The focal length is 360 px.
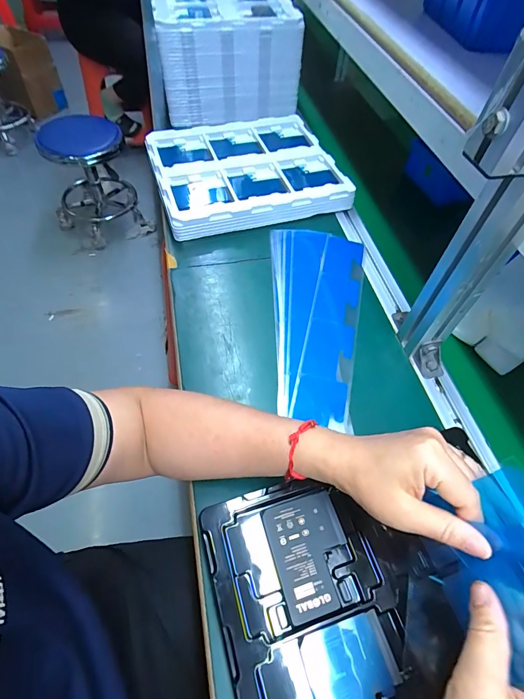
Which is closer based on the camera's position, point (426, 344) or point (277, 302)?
point (426, 344)

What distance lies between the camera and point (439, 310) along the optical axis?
15.87 inches

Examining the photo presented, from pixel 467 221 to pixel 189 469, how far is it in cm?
35.6

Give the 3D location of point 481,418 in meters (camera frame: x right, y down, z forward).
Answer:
(0.301, 0.095, 0.493)

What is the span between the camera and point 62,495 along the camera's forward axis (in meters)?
0.289

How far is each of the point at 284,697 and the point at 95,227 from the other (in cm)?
168.9

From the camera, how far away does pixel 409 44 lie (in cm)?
64.3

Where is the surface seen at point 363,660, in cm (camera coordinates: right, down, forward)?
(7.8, 23.9, 27.7)

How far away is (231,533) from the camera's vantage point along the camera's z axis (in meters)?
0.325

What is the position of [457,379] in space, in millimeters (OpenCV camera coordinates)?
(272, 42, 501)

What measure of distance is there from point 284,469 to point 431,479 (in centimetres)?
12.2

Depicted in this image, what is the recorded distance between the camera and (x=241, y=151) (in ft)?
2.238

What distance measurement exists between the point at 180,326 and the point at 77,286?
1.245 metres

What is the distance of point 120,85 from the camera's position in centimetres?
163.2

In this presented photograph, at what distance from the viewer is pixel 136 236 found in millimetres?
1657

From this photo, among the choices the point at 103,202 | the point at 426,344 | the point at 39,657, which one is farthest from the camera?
the point at 103,202

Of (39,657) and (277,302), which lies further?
(277,302)

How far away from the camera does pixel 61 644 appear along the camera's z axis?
249 mm

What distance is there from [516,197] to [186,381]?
1.233 ft

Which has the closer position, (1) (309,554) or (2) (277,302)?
(1) (309,554)

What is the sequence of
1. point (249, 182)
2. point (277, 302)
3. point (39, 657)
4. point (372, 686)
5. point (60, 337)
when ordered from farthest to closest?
point (60, 337), point (249, 182), point (277, 302), point (372, 686), point (39, 657)

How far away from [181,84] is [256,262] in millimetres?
431

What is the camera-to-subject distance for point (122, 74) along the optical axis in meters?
1.623
